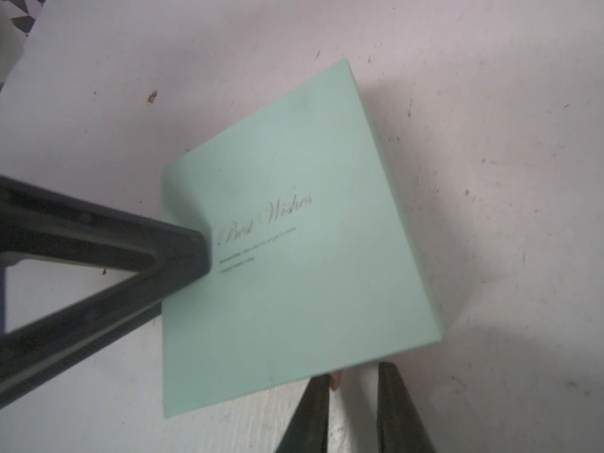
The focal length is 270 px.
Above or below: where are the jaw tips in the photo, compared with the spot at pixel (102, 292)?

below

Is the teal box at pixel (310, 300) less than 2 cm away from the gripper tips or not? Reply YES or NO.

NO

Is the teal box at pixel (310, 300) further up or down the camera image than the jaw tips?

up

